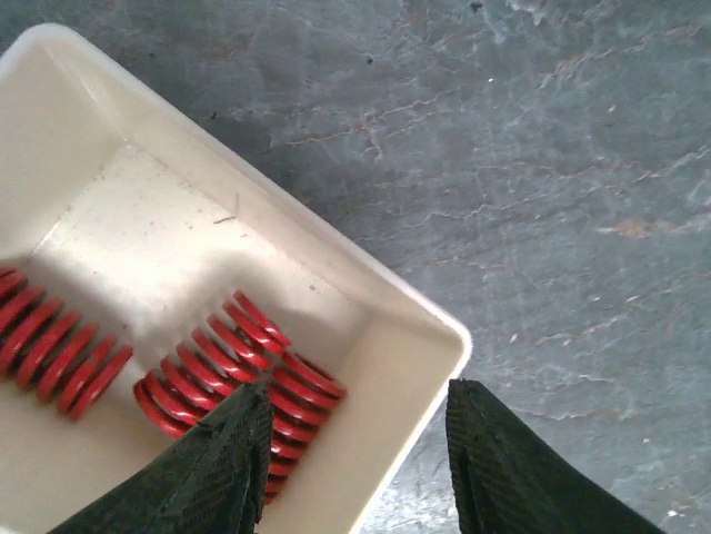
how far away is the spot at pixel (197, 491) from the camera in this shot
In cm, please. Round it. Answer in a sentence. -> From the lens, the spot at pixel (197, 491) is about 6 cm away.
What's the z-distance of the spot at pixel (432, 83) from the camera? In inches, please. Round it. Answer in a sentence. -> The spot at pixel (432, 83) lies at roughly 8 in from the camera.
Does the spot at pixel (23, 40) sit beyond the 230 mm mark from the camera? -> No
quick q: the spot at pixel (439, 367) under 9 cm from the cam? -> No
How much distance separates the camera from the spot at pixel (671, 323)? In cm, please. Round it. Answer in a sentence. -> The distance from the camera to the spot at pixel (671, 323) is 25 cm.
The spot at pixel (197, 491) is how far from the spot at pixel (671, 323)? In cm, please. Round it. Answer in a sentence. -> As the crow flies, the spot at pixel (671, 323) to the spot at pixel (197, 491) is 28 cm.
